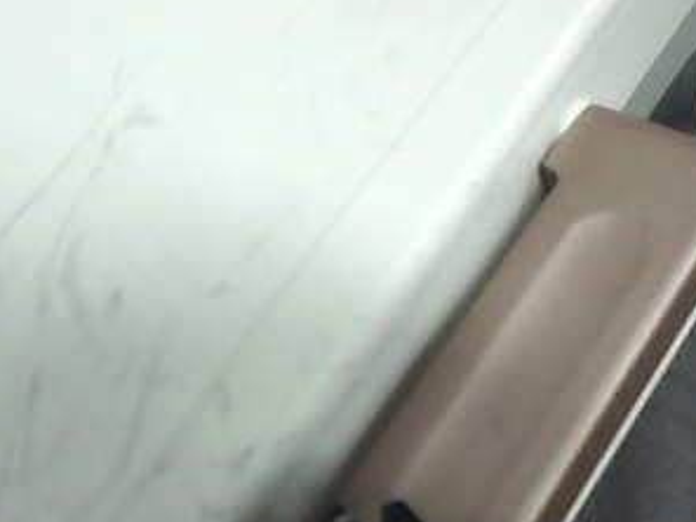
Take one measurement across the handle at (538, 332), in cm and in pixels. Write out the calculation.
Real size ~ 2.5 cm
Opposite edges: (478, 295), (643, 396)
Size in pixels = sqrt((643 - 478)**2 + (396 - 295)**2) = 193 px
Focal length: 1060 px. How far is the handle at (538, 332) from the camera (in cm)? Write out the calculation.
Distance = focal length * real size / size in pixels = 1060 * 2.5 / 193 = 13.7 cm
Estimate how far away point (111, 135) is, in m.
0.155
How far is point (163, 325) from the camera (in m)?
0.137
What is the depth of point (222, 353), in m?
0.133
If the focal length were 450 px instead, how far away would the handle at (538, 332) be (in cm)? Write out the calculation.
Distance = focal length * real size / size in pixels = 450 * 2.5 / 193 = 5.8 cm
